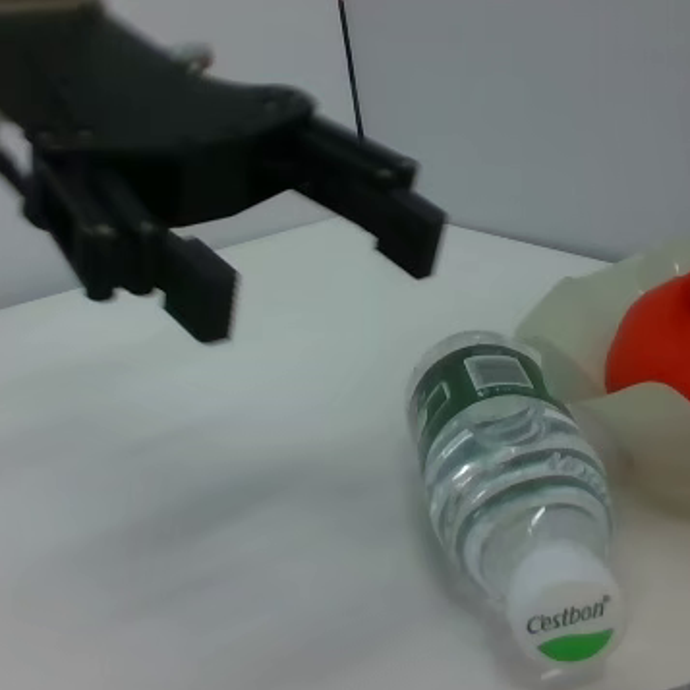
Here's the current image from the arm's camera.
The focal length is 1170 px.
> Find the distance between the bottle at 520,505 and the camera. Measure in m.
0.360 meters.
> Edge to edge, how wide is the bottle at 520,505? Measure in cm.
5.7 centimeters.
